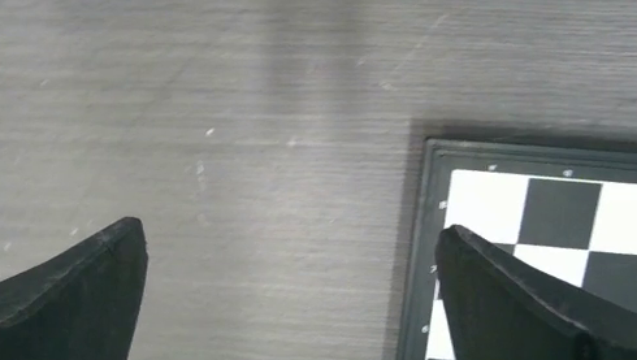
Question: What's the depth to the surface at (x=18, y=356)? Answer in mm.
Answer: 82 mm.

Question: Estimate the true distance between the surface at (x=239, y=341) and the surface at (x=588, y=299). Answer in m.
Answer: I'd say 0.269 m.

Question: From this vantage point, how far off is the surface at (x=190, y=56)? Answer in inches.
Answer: 11.2 in, roughly.

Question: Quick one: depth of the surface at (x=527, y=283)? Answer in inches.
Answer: It's roughly 3.9 in from the lens.

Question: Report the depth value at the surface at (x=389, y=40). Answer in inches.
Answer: 10.8 in.

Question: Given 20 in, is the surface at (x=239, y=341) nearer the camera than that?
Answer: Yes

